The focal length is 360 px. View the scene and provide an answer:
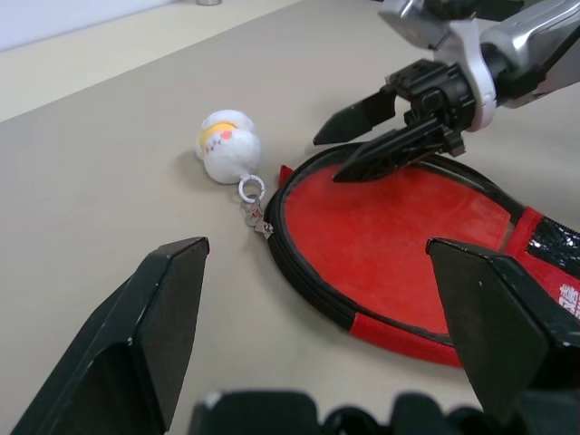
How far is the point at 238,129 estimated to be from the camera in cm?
29.8

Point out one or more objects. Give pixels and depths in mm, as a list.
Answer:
- red fabric (391,236): 252 mm

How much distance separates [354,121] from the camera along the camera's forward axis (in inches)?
12.06

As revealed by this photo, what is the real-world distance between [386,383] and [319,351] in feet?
0.14

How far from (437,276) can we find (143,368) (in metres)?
0.08

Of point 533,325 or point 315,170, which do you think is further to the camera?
point 315,170

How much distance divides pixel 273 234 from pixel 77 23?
576 mm

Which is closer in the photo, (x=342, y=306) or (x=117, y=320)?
(x=117, y=320)

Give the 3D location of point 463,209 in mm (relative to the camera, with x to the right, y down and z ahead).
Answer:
(133, -7, 271)

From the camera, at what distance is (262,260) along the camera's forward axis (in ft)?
0.83

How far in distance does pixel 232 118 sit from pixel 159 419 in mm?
266

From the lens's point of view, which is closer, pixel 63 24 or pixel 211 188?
pixel 211 188

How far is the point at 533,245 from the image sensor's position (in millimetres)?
239

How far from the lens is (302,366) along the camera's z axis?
20.2cm

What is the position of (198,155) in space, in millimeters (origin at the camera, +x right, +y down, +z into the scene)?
(-83, -57, 315)

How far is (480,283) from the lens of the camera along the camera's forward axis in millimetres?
76

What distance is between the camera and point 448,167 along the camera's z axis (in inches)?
11.67

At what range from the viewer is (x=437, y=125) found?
244mm
